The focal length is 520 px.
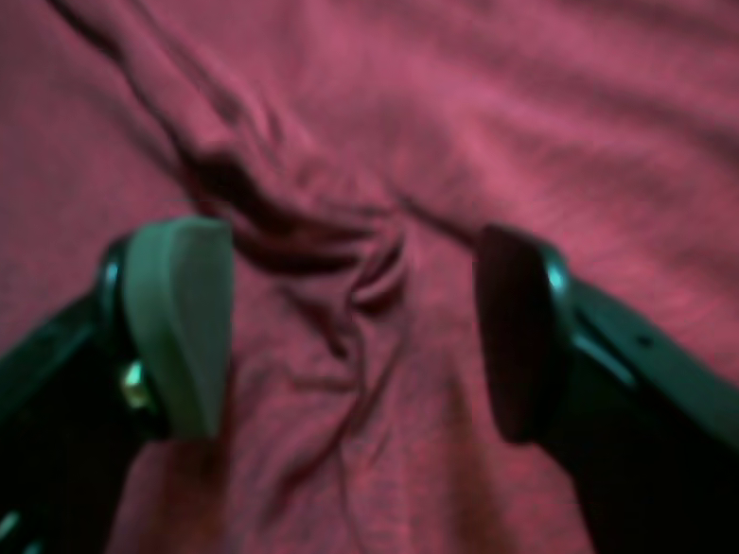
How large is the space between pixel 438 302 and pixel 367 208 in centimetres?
3.6

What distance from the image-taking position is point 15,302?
6.25 inches

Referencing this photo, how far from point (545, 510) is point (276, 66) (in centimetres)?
16.0

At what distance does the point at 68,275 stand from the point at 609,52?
18.7 cm

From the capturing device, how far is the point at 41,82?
0.178 meters

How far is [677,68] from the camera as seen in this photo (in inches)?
6.74

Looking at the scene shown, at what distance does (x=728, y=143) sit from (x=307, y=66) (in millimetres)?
134

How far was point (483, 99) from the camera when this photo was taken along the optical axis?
0.561 feet

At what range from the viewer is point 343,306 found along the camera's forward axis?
15.0cm

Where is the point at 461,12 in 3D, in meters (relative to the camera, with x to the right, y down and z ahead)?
(0.030, -0.088, 0.177)

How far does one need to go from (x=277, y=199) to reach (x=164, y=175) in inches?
1.73

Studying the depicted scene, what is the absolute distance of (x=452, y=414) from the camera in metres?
0.144

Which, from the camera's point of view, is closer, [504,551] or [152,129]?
[504,551]

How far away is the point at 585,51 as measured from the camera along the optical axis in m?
0.173

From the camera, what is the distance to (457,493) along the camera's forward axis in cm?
13.9

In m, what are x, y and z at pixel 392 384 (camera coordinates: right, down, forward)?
(0.006, 0.031, 0.148)

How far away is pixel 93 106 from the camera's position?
0.176 m

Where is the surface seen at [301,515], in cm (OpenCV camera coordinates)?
(-1.9, 6.5, 13.8)

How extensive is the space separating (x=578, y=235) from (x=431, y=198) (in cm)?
4.5
